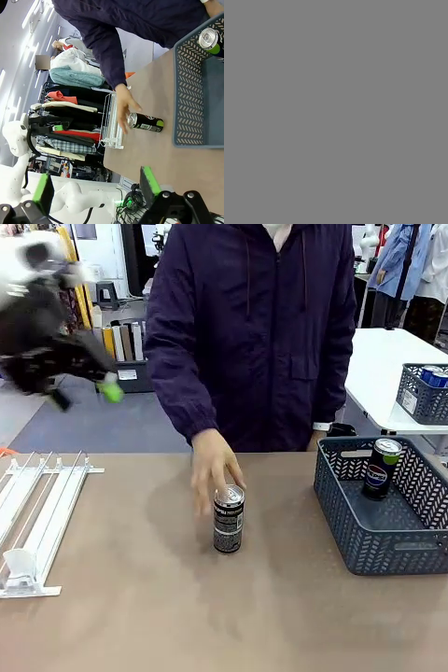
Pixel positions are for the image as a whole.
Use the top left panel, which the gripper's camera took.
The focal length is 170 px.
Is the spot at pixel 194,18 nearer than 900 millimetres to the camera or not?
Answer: Yes.
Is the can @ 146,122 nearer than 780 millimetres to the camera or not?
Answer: Yes.
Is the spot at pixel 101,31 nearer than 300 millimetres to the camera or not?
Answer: No.
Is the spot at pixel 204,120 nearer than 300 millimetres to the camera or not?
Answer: No.
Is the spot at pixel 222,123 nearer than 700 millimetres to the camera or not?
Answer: Yes.
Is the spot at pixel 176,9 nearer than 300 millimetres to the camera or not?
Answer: No.
